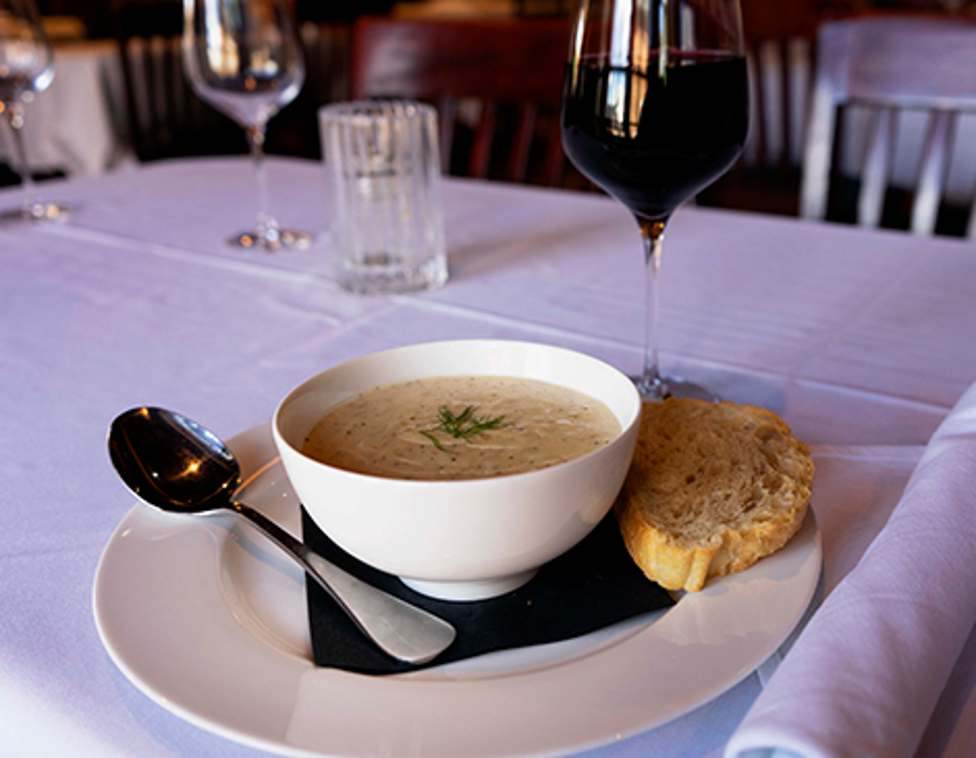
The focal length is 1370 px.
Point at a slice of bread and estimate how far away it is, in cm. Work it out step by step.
Pixel: (711, 491)
Edges: (632, 557), (788, 426)
Size in the image = √((788 − 632)² + (557 − 426)²) = 204 px
True size ≈ 7.7 cm
Depth = focal length × true size ÷ size in the image = 1370 × 7.7 ÷ 204 = 51.7 cm
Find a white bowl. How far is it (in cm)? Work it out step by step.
Pixel: (462, 511)
Edges: (291, 482), (628, 466)
Size in the image = √((628 − 291)² + (482 − 466)²) = 337 px
True size ≈ 11.5 cm
Depth = focal length × true size ÷ size in the image = 1370 × 11.5 ÷ 337 = 46.8 cm
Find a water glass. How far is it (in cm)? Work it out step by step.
Pixel: (385, 196)
Edges: (372, 102), (395, 291)
Size in the image = √((395 − 372)² + (291 − 102)²) = 190 px
True size ≈ 12.1 cm
Depth = focal length × true size ÷ size in the image = 1370 × 12.1 ÷ 190 = 87.2 cm
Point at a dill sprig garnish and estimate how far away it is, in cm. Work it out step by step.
Pixel: (462, 424)
Edges: (420, 430), (503, 418)
Size in the image = √((503 − 420)² + (430 − 418)²) = 84 px
True size ≈ 3.2 cm
Depth = focal length × true size ÷ size in the image = 1370 × 3.2 ÷ 84 = 52.2 cm
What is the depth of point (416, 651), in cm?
44.9
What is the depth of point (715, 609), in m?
0.461
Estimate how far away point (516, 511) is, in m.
0.454
